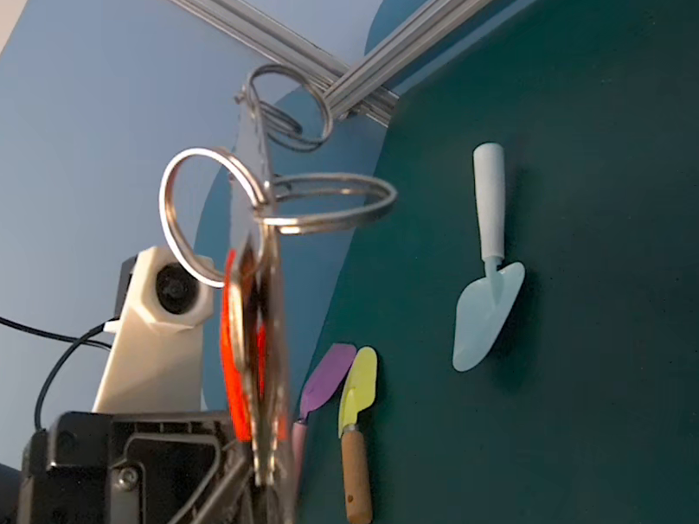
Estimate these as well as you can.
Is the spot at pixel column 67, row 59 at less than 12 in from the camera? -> no
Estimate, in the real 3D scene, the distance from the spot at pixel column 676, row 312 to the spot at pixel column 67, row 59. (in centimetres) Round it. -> About 71 cm, straight-line.
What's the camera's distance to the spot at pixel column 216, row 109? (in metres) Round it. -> 0.80 m from the camera.
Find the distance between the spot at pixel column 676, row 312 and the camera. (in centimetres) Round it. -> Roughly 36 cm.
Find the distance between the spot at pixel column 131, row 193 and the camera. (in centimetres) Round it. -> 74 cm or so.
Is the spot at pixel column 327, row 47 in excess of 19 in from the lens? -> yes
